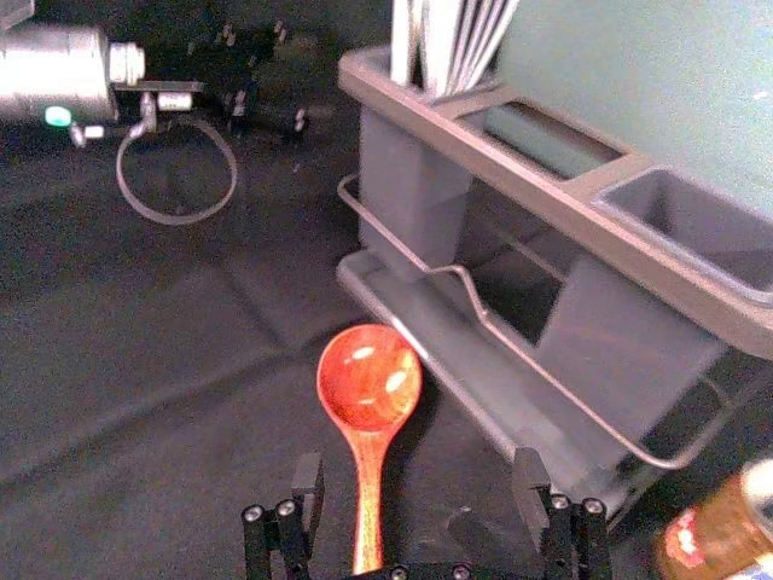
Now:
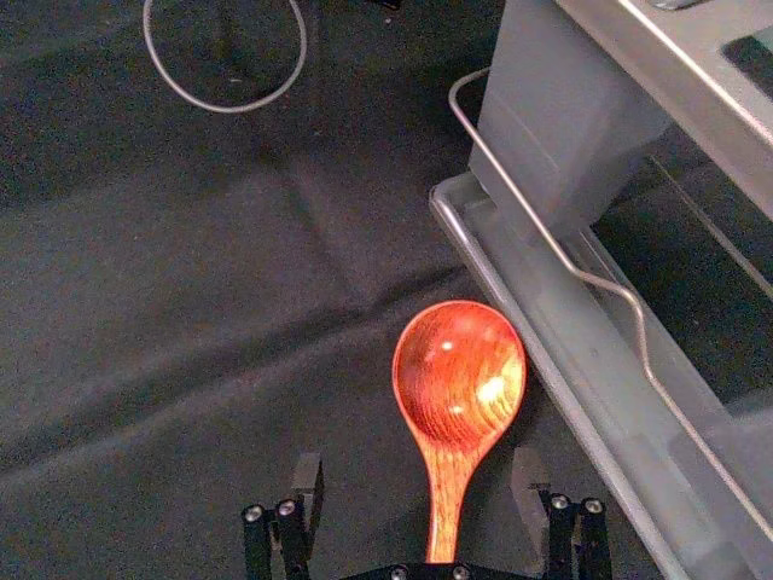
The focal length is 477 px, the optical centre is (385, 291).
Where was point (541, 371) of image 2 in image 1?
[435, 375]
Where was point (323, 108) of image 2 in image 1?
[250, 222]
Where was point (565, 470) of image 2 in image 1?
[464, 443]
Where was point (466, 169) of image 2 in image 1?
[362, 247]
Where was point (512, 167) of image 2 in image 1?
[382, 224]
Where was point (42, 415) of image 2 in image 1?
[10, 469]
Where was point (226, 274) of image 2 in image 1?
[178, 342]
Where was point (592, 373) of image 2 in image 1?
[472, 370]
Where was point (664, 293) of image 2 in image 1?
[521, 315]
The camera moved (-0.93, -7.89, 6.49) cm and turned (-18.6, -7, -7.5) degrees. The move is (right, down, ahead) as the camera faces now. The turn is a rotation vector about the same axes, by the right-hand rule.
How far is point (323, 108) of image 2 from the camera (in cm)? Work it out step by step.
Match in image 1: (250, 222)
Lens distortion: small
Without the rotation = (250, 222) rotated by (18.6, 7, 7.5) degrees = (322, 39)
Shift in y = 39 - 108 = -69 px
Pixels from centre = 39 - 291 = -252 px
Depth = (focal length * move down - pixels from centre * move ahead) / shift = (477 * (-7.89) - (-252) * 6.49) / (-69) = (-3763.53 - (-1635.48)) / (-69) = -2128.05 / (-69) = 30.8 cm
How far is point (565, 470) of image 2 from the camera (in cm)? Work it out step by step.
Match in image 1: (464, 443)
Lens distortion: small
Without the rotation = (464, 443) rotated by (18.6, 7, 7.5) degrees = (510, 298)
Shift in y = 298 - 470 = -172 px
Pixels from centre = 298 - 291 = 7 px
Depth = (focal length * move down - pixels from centre * move ahead) / shift = (477 * (-7.89) - 7 * 6.49) / (-172) = (-3763.53 - 45.43) / (-172) = -3808.96 / (-172) = 22.1 cm
